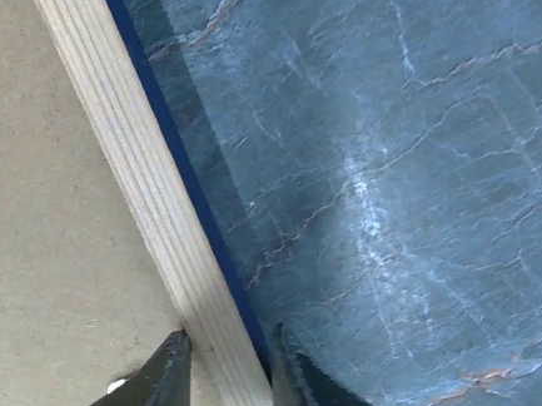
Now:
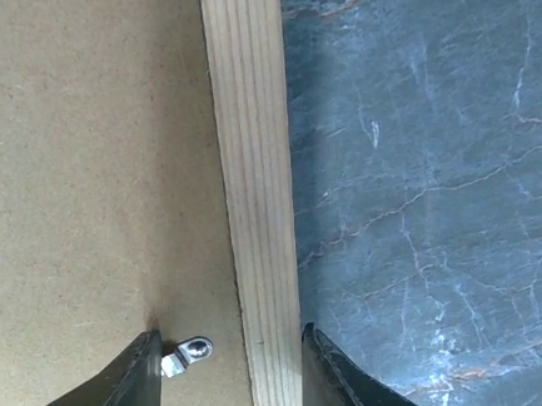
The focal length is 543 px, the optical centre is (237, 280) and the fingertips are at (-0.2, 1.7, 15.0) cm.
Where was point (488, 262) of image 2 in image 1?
[455, 239]
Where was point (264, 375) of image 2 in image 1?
[227, 386]
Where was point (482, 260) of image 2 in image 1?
[446, 238]
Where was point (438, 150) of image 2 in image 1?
[348, 135]
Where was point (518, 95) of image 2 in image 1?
[409, 61]
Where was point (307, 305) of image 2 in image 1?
[273, 319]
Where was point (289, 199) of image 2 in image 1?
[187, 199]
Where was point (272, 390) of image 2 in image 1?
[241, 402]
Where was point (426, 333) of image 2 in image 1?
[417, 334]
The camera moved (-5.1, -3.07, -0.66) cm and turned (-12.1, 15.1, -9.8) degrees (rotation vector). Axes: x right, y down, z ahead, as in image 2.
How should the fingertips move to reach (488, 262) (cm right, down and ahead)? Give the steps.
Match in image 1: (455, 239)
Lens distortion: small
Corrected for the turn = (455, 239) rotated by (12.1, -15.1, 9.8) degrees = (319, 152)
Disparity in x = 319 - 488 = -169 px
Pixels from centre = 319 - 237 = 82 px
Depth = (focal length × move right - pixels from centre × move ahead) / disparity = (543 × (-5.1) - 82 × (-0.66)) / (-169) = (-2769.3 - (-54.12)) / (-169) = -2715.18 / (-169) = 16.1 cm
Right of the camera = (x - centre x) × depth / focal length = (488 - 237) × 16.1 / 543 = 7.4 cm
Down from the camera = (y - centre y) × depth / focal length = (262 - 280) × 16.1 / 543 = -0.5 cm
Offset = (right, down, depth) - fingertips = (7.4, -0.5, 16.1) - (-0.2, 1.7, 15.0) = (7.6, -2.2, 1.1) cm
Between the fingers? no
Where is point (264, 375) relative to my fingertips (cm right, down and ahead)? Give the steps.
Match in image 1: (227, 386)
Lens distortion: small
Corrected for the turn = (227, 386) rotated by (12.1, -15.1, 9.8) degrees = (73, 256)
Disparity in x = 73 - 264 = -191 px
Pixels from centre = 73 - 237 = -164 px
Depth = (focal length × move right - pixels from centre × move ahead) / disparity = (543 × (-5.1) - (-164) × (-0.66)) / (-191) = (-2769.3 - 108.24) / (-191) = -2877.54 / (-191) = 15.1 cm
Right of the camera = (x - centre x) × depth / focal length = (264 - 237) × 15.1 / 543 = 0.8 cm
Down from the camera = (y - centre y) × depth / focal length = (375 - 280) × 15.1 / 543 = 2.6 cm
Offset = (right, down, depth) - fingertips = (0.8, 2.6, 15.1) - (-0.2, 1.7, 15.0) = (1.0, 0.9, 0.1) cm
Between the fingers? yes
